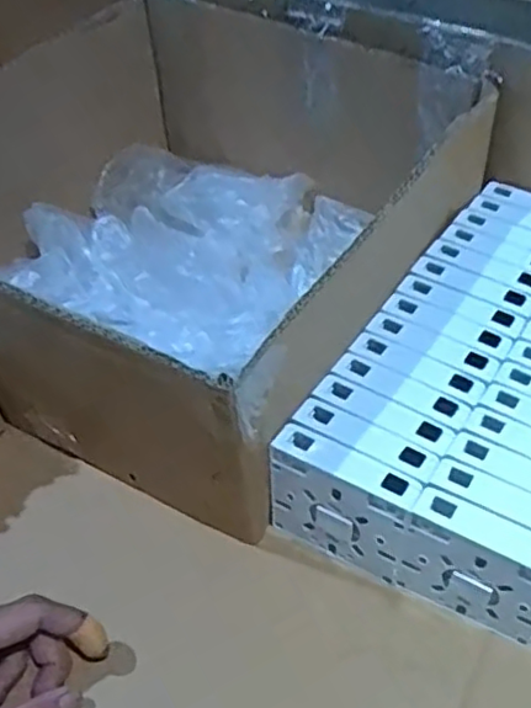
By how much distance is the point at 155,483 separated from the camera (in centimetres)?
45.1

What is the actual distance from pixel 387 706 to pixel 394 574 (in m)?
0.076

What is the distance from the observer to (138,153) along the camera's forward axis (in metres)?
0.666

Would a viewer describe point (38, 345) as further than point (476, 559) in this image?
Yes

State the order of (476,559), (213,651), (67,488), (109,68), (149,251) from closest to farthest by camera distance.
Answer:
1. (476,559)
2. (213,651)
3. (67,488)
4. (149,251)
5. (109,68)

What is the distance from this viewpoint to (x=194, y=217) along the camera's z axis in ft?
2.087

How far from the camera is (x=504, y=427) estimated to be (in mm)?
396

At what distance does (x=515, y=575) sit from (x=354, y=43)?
394 mm

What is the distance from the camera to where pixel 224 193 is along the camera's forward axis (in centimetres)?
62.9

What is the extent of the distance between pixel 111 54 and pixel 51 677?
0.484 meters

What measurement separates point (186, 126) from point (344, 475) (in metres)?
0.439

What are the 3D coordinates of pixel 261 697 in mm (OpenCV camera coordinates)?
(-2, 193, 380)

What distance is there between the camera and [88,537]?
0.452 m

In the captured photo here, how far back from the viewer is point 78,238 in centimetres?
56.2

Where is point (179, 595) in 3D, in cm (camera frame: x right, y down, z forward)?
(-5.1, 14.7, 42.2)

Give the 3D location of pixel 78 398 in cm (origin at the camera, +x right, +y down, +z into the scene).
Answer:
(-10.8, 2.9, 43.5)

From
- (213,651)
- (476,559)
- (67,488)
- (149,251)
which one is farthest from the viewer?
(149,251)

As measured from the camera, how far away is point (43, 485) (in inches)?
18.85

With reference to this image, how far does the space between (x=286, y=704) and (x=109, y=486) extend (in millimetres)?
182

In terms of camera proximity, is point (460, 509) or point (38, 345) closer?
point (460, 509)

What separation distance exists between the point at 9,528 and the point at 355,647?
22.9cm

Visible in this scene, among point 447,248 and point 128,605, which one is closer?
point 128,605

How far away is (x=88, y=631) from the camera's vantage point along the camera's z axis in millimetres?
375
